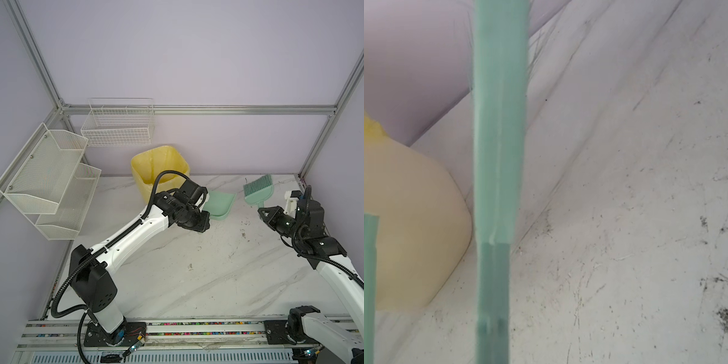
farther-by pixel [713, 63] vs the green brush @ [497, 160] (millimeters) = 277
pixel [504, 211] distance from viewpoint (millimeters) = 77
pixel [383, 74] distance to camera (millimeters) = 568
pixel [713, 63] to the green brush @ [497, 160] dist (millimeters) = 327
pixel [589, 238] camera depth (millimeters) = 377
pixel [378, 149] depth value (millimeters) = 428
far object pixel [425, 103] vs pixel [576, 66] = pixel [425, 103]
